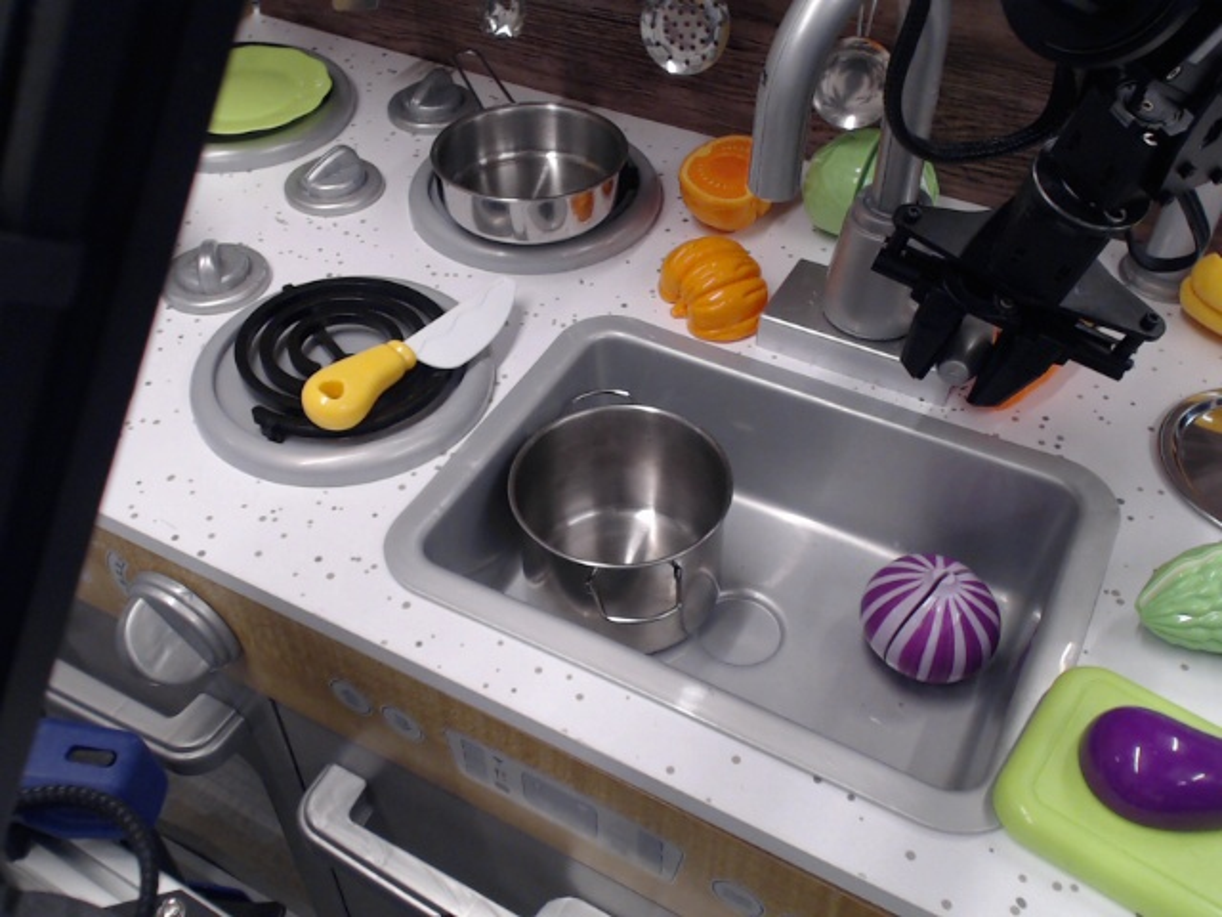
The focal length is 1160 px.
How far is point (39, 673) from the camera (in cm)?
16.5
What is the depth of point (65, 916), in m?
0.258
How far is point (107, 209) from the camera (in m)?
0.133
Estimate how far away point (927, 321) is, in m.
0.441
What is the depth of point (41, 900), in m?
0.261
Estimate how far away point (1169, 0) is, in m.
0.259
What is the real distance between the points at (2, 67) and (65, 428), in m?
0.043
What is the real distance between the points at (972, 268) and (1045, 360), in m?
0.047
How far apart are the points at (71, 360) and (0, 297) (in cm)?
1.2
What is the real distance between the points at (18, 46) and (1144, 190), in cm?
33.9
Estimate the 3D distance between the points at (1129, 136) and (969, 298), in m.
0.093
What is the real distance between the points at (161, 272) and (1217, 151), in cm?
32.9
